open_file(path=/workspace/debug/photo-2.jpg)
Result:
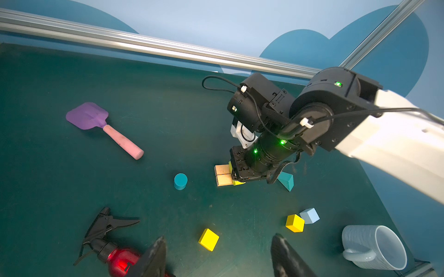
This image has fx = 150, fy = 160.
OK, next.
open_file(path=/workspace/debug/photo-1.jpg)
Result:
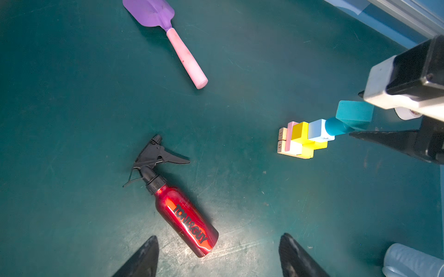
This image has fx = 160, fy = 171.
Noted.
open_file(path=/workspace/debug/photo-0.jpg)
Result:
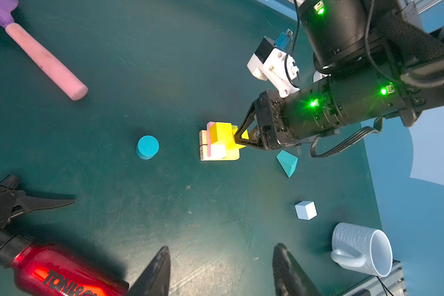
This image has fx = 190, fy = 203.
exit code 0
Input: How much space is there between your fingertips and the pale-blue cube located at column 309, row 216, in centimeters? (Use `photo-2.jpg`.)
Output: 41.9 cm
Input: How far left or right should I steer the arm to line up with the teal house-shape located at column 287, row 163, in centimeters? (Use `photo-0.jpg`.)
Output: right 15.5 cm
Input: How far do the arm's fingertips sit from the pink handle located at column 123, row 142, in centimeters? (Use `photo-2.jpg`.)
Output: 35.3 cm
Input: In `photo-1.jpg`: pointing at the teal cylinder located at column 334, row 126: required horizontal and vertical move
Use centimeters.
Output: right 18.7 cm and up 1.4 cm
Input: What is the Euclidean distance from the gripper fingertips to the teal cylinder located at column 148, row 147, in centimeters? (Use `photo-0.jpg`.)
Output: 22.0 cm
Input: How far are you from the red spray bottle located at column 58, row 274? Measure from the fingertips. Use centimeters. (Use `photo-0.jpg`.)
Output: 21.8 cm
